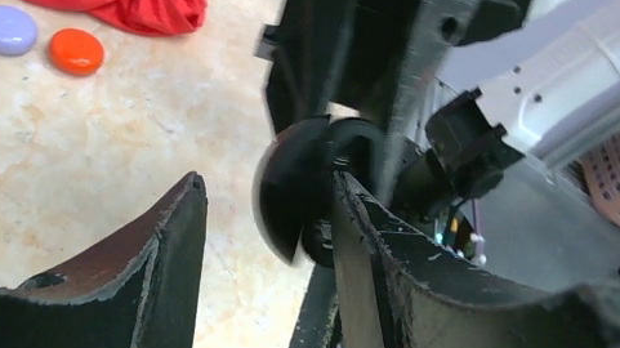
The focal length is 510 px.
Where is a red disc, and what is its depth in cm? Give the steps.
Position in the image: (76, 50)
Edges: (48, 52), (103, 52)
Size in pixels = 103 - 48 = 55 px
Physical size: about 4.8 cm
Depth = focal length * physical size / size in pixels = 510 * 4.8 / 55 = 44.5 cm
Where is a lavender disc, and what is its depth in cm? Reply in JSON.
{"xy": [8, 30], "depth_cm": 42.8}
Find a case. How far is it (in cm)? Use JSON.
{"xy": [300, 190], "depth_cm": 15.3}
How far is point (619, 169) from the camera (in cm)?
79.5
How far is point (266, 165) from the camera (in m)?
0.15
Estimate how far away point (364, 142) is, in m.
0.16
